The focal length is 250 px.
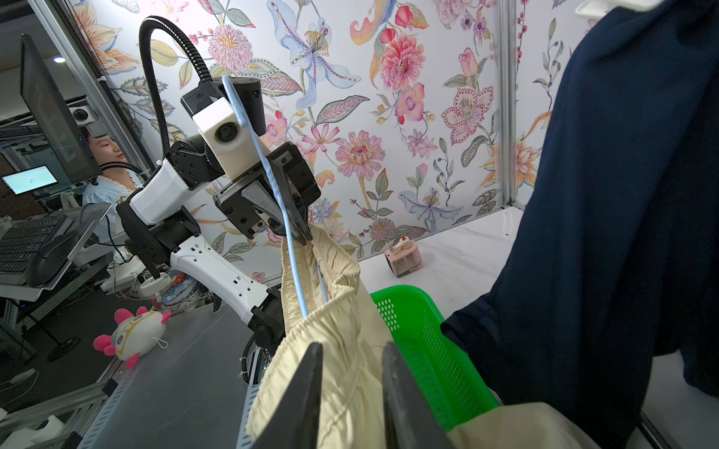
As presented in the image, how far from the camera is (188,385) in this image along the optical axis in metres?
0.57

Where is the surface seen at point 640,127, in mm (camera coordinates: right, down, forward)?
(208, -58, 180)

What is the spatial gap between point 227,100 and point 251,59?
0.53m

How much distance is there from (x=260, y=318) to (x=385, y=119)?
0.58 m

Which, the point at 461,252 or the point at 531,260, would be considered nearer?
the point at 531,260

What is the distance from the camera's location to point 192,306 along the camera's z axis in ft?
2.71

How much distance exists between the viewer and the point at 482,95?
2.450 feet

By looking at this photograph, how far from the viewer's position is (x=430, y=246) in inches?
29.83

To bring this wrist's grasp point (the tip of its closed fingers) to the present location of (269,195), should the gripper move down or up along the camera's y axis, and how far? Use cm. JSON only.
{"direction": "up", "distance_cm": 6.9}

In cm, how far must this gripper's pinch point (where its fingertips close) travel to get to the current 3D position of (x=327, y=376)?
5.1

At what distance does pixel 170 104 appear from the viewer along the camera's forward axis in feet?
2.06

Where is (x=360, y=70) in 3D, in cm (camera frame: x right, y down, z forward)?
(2.4, -36.4, 67.7)

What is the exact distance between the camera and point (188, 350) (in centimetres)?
66.7

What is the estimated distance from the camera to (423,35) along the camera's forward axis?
66.6 centimetres

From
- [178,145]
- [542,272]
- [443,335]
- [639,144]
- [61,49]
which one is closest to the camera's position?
[639,144]

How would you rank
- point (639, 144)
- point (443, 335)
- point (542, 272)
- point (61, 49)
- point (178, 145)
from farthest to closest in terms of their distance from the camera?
1. point (61, 49)
2. point (443, 335)
3. point (178, 145)
4. point (542, 272)
5. point (639, 144)

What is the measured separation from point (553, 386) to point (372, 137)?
635 millimetres

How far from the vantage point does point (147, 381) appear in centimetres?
61.3

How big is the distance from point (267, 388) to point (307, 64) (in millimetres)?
691

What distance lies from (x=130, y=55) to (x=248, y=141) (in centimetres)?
61.8

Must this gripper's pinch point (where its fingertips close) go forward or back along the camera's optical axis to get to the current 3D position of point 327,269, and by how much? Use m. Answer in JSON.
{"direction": "forward", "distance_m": 0.151}

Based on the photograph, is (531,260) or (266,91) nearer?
(531,260)

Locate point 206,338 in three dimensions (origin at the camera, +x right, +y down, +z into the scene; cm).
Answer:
(-39.5, 31.3, 68.6)

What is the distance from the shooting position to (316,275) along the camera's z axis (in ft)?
0.83

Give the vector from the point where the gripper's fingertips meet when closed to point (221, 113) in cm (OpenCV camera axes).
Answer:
(-10.0, -12.4, 9.9)

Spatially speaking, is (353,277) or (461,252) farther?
(461,252)

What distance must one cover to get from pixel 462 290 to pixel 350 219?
39.3 cm
